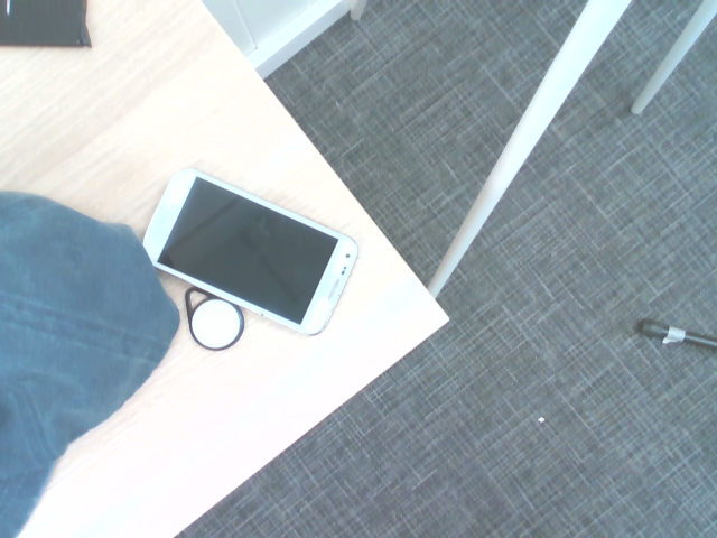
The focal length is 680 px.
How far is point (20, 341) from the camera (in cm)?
41.6
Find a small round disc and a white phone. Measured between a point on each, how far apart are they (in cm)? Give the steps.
Small round disc: at (215, 325), depth: about 48.6 cm
White phone: at (252, 251), depth: about 48.4 cm
Offset across the image: about 5.9 cm
Depth offset = 48.6 - 48.4 = 0.2 cm
Total distance = sqrt(offset across the image^2 + depth offset^2) = sqrt(5.9^2 + 0.2^2) = 5.9 cm
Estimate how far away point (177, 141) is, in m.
0.495
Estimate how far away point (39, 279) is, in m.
0.421
